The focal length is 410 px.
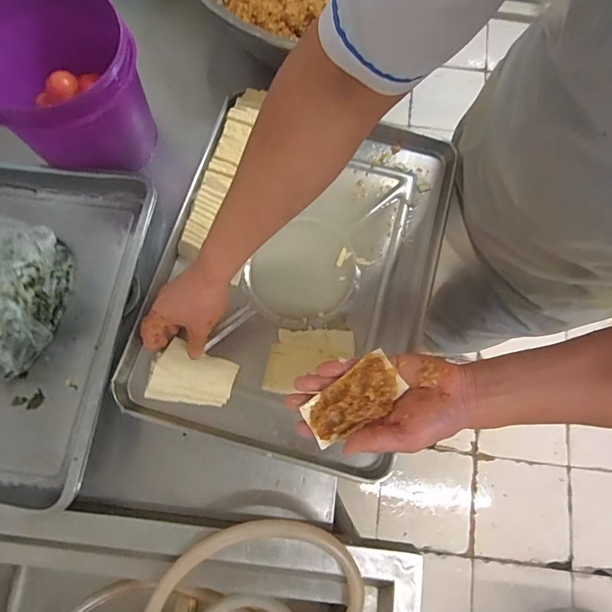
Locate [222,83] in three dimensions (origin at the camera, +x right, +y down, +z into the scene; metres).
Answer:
(-0.168, -0.447, 0.820)

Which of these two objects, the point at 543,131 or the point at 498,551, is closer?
the point at 543,131

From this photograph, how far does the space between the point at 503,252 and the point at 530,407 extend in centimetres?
30.6

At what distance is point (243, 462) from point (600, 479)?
49.73 inches

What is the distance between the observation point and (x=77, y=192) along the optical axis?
0.660 m

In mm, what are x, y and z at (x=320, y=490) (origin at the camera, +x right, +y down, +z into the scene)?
(22, 273, 605)

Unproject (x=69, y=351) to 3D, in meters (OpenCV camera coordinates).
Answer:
(-0.340, 0.066, 0.586)

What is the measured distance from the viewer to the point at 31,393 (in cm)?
57.0

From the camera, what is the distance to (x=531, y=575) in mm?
1218

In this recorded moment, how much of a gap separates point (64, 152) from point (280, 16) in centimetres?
41.8

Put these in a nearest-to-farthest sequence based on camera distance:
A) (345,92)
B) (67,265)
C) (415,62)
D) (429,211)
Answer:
(415,62) → (345,92) → (67,265) → (429,211)

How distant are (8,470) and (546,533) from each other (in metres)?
1.410

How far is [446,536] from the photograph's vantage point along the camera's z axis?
1251 millimetres

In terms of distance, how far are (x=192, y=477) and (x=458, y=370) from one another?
1.336ft

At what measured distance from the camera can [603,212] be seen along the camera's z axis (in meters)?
0.351

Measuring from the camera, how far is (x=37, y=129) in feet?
1.757

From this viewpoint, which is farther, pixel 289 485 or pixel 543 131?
pixel 289 485

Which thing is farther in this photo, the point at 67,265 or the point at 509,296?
the point at 509,296

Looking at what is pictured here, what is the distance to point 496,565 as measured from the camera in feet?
4.028

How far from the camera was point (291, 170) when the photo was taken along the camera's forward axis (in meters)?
0.413

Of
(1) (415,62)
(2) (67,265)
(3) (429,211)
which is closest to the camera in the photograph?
(1) (415,62)

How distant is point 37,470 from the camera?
537 mm

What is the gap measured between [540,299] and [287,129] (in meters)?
0.494
